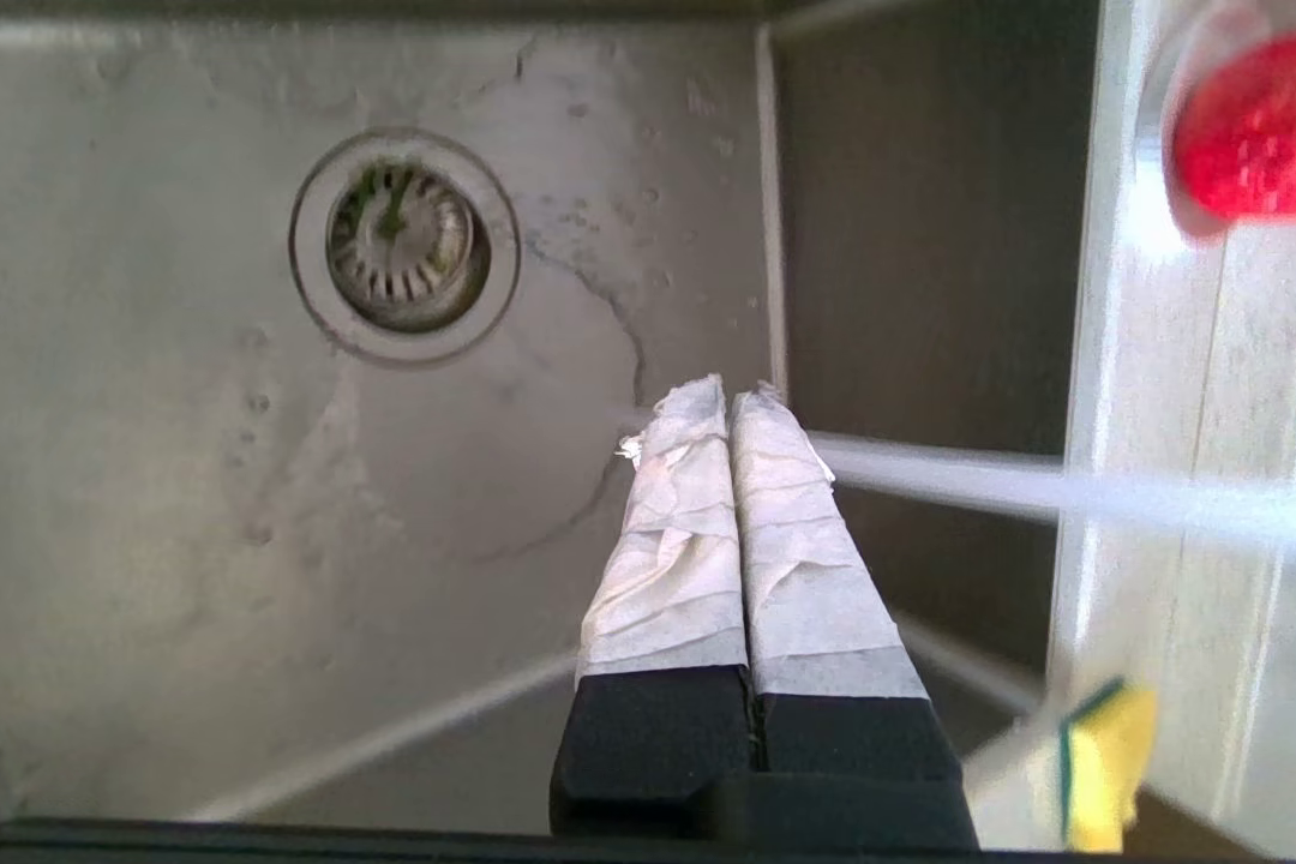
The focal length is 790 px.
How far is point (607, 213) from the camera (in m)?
0.465
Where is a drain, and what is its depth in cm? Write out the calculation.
Location: (405, 238)
Opposite edges: (405, 130), (405, 361)
Size in the image = 361 - 130 = 231 px
Actual size ≈ 11.7 cm
Distance = focal length · actual size / size in the image = 790 · 11.7 / 231 = 40.0 cm
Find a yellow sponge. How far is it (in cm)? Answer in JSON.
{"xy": [1108, 730], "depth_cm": 41.5}
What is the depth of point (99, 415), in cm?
34.9
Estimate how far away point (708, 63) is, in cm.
47.7
